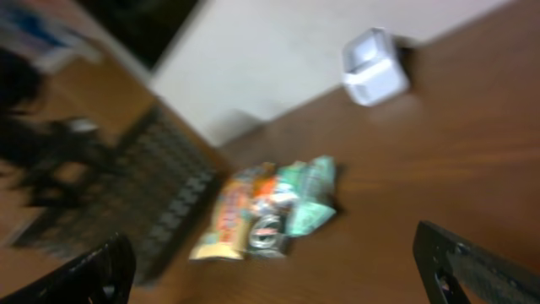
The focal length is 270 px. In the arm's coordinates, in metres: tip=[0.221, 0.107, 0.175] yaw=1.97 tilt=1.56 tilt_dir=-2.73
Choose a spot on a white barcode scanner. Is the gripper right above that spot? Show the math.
White barcode scanner: at (373, 67)
Going straight down, the gripper lands: below the picture
Error right in the picture ≈ 0.132 m
Error up in the picture ≈ 0.397 m
Picture right, in the arm's axes = (cos(yaw), sin(yaw)) = (cos(1.97), sin(1.97)) = (-0.389, 0.921)
Picture up, in the arm's axes = (-sin(yaw), cos(yaw)) = (-0.921, -0.389)
Move = error right · picture right + error up · picture up = 0.132 · (-0.389, 0.921) + 0.397 · (-0.921, -0.389) = (-0.417, -0.033) m
New position = tip + move = (0.221, 0.107) + (-0.417, -0.033) = (-0.196, 0.074) m
Distance to move = √((-0.417)² + (-0.033)²) = 0.418 m
Lined up (within 0.02 m)? 0.418 ≥ 0.02, so no
